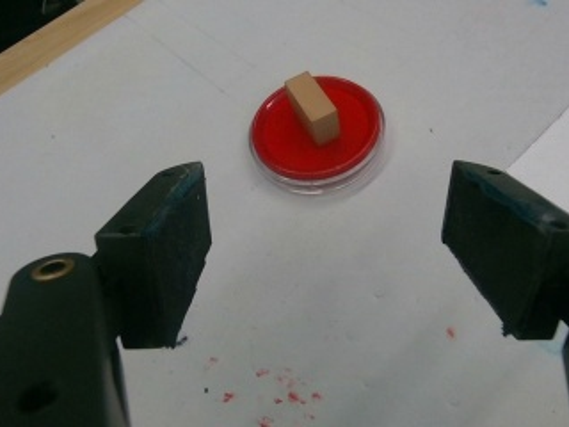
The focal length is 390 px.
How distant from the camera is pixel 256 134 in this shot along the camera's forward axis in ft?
0.759

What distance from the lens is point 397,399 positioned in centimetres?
16.3

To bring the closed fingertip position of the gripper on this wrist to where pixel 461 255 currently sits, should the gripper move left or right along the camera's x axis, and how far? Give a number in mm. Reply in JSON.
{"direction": "right", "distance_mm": 36}

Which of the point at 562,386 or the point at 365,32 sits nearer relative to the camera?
the point at 562,386

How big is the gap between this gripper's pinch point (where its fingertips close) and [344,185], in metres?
0.113

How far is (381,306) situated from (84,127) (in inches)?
9.68

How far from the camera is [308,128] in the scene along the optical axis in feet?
0.700

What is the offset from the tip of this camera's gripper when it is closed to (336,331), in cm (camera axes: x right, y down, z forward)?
(1.4, 6.1, 7.5)

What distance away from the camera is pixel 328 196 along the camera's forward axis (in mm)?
218

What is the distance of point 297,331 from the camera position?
0.610 feet

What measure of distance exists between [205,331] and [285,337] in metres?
0.041

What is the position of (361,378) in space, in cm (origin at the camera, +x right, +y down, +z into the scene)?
(3.5, 7.3, 17.0)

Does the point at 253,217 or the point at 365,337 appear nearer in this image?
the point at 365,337

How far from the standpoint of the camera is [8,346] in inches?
2.28

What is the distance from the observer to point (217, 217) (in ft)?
0.746

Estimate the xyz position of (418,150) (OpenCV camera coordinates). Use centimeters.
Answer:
(7.8, -3.7, 21.9)

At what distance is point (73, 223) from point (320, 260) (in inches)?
6.27

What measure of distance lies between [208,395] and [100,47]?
300 mm

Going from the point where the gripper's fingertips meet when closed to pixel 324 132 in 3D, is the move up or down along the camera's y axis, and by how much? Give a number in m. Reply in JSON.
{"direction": "up", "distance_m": 0.039}

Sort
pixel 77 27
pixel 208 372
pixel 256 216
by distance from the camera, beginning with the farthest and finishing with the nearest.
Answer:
1. pixel 77 27
2. pixel 256 216
3. pixel 208 372

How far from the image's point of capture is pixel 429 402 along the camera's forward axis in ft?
0.522

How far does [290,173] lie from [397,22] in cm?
15.2

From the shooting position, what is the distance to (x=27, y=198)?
0.878 ft

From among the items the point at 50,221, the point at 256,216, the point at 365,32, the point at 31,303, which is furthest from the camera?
the point at 365,32

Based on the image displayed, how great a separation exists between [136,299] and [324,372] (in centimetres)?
12.0

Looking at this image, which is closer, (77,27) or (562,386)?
(562,386)

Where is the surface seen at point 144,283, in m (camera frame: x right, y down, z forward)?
(-0.027, 0.014, 0.078)
